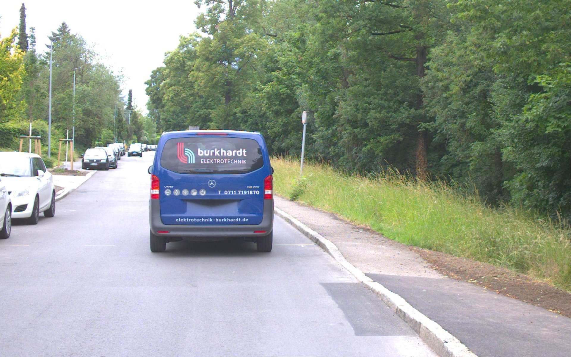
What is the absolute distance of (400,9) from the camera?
1822 inches

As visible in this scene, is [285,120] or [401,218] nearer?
[401,218]

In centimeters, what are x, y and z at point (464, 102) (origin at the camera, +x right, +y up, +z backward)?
(665, 264, -3742)

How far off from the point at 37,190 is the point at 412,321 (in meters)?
13.2

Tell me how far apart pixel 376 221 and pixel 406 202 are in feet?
3.47

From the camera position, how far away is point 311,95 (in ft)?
190

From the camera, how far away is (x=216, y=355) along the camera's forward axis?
7.75m

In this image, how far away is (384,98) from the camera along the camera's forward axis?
4727 centimetres

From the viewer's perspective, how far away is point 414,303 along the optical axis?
10.1 meters

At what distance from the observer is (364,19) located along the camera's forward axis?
146 feet

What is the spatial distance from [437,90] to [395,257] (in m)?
27.0

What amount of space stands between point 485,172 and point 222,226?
2939cm

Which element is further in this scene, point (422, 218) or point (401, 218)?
point (401, 218)

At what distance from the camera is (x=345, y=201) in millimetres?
26040

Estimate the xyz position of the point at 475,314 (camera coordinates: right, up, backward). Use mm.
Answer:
(1793, -1289, -9495)

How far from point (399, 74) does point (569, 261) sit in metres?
30.5

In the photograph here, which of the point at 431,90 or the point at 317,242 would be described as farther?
the point at 431,90

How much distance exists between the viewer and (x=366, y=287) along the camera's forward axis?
11.8m

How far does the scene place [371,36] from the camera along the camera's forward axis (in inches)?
1841

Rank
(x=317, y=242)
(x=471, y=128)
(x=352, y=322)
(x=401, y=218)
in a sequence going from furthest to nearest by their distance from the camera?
(x=471, y=128) > (x=401, y=218) > (x=317, y=242) > (x=352, y=322)

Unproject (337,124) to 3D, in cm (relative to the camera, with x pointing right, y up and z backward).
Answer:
(306, 285, -5778)

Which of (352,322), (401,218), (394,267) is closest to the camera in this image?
(352,322)

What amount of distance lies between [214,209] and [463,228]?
663 cm
